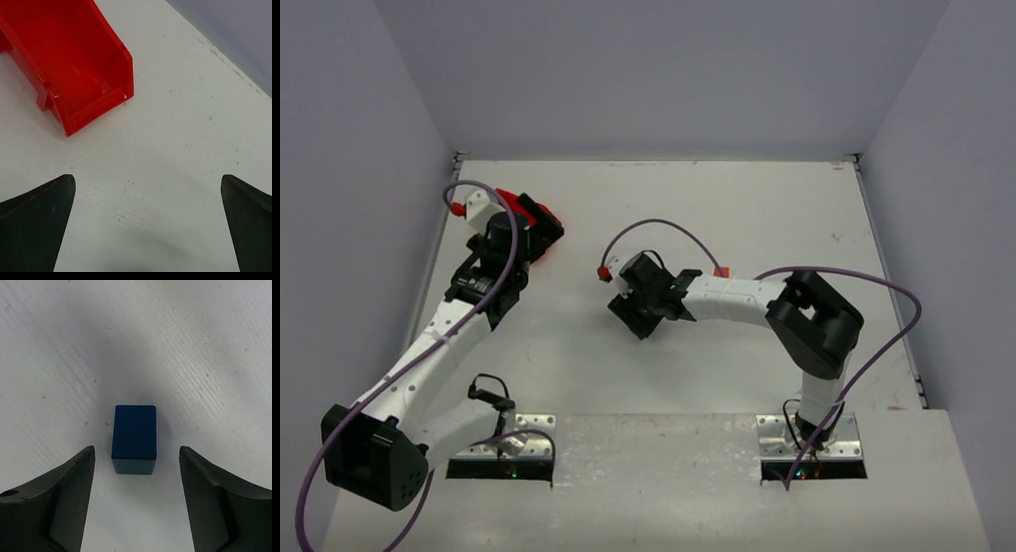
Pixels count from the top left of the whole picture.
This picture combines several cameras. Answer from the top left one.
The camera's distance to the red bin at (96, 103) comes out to 32 centimetres.
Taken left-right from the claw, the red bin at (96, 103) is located 7 centimetres left.
